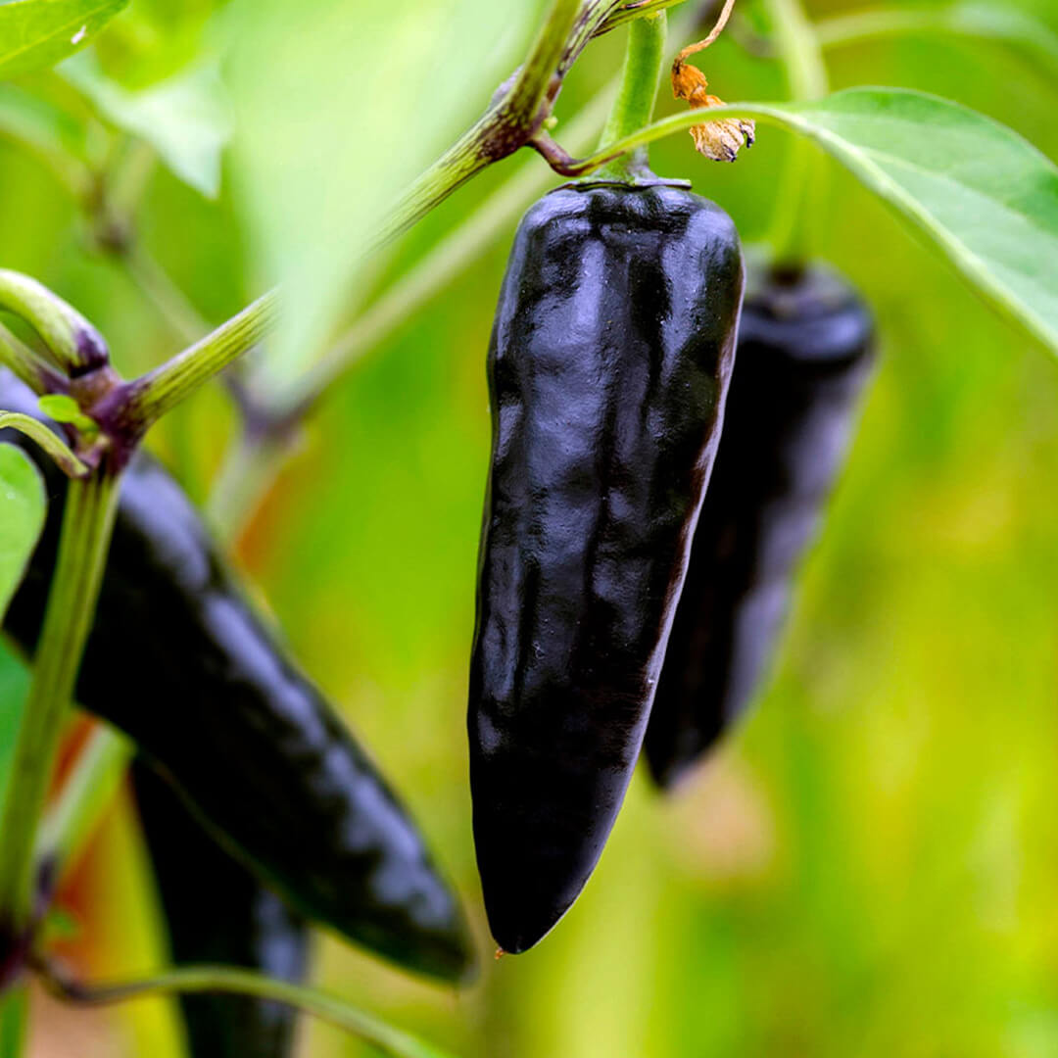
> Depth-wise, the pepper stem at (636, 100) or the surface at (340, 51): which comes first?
Comparing how far the pepper stem at (636, 100) and the surface at (340, 51) are from the camera, the nearer is the surface at (340, 51).
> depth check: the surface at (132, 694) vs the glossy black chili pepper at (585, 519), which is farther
Comparing the surface at (132, 694) with the glossy black chili pepper at (585, 519), the object at greater depth is the surface at (132, 694).
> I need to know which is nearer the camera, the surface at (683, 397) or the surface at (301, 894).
Depth-wise, of the surface at (683, 397) and the surface at (301, 894), the nearer is the surface at (683, 397).
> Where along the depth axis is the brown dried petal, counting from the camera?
The depth at the brown dried petal is 236 mm.
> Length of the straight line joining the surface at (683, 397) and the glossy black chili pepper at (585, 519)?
The glossy black chili pepper at (585, 519) lies at a distance from the surface at (683, 397) of about 17 mm.
